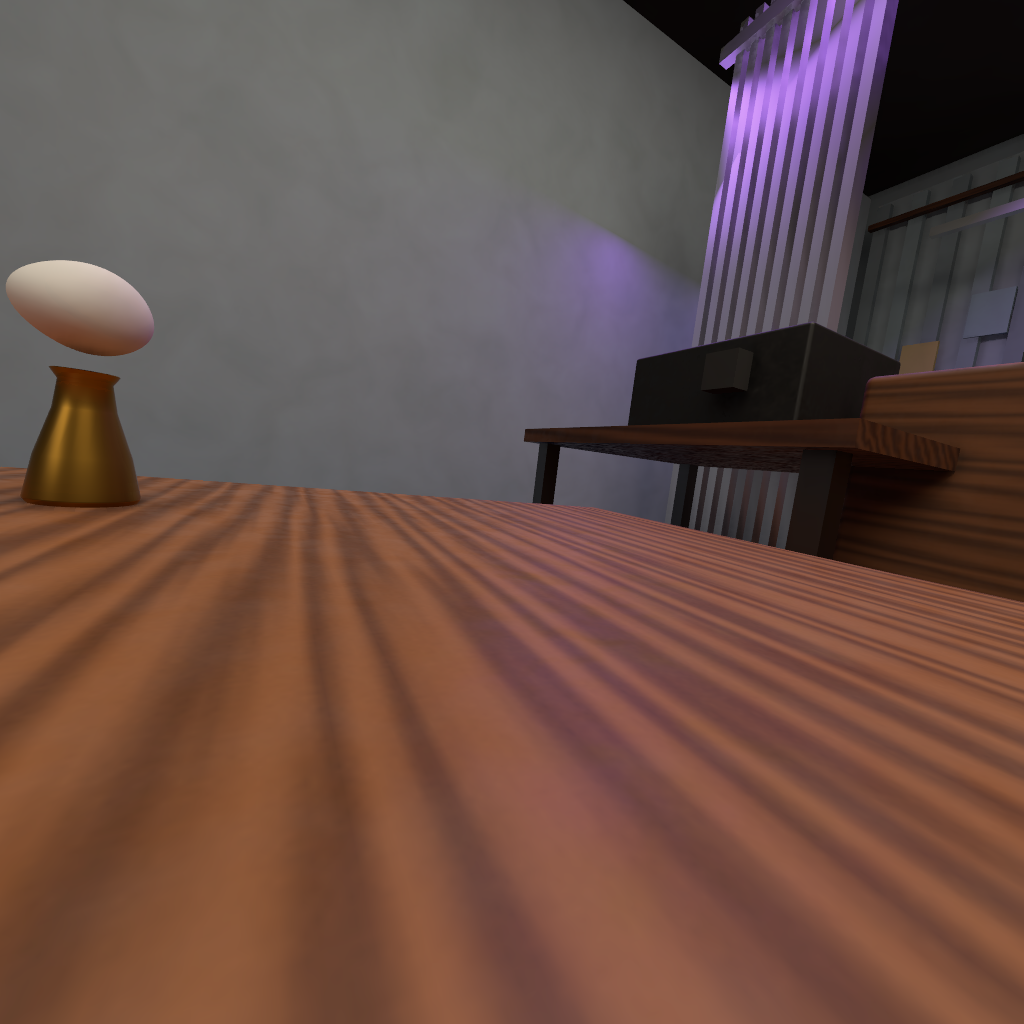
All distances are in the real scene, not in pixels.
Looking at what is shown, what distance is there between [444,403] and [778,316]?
1744 millimetres

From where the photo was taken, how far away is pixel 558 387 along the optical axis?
2951mm

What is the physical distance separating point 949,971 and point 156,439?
8.518 ft

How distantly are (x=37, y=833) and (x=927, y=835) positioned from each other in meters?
0.234

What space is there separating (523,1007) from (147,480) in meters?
0.897

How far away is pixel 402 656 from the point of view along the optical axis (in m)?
0.207

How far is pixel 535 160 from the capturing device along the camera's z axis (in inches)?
104.05

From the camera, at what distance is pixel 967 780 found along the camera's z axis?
16.0cm

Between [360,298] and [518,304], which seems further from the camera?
[518,304]

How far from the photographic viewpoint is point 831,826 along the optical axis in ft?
0.427

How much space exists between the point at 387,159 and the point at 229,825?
2.933 metres

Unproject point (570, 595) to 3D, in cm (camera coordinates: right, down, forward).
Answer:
(4.5, 6.4, 34.0)

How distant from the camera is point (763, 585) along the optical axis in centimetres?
45.9

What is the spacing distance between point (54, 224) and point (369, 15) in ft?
5.719

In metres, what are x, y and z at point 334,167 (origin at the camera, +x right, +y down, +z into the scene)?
(-0.874, -1.696, 2.168)

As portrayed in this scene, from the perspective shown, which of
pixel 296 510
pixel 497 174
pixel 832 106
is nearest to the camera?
pixel 296 510

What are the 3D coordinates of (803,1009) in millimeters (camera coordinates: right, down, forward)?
(55, 93, 83)

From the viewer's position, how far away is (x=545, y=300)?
2.811m

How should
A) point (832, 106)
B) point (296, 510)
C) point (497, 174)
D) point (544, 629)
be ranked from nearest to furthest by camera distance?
point (544, 629) → point (296, 510) → point (832, 106) → point (497, 174)

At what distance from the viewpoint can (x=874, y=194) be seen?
478.0 centimetres

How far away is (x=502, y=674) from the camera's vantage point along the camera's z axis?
20.0 cm

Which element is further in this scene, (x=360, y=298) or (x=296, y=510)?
(x=360, y=298)

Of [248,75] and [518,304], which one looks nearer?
[248,75]
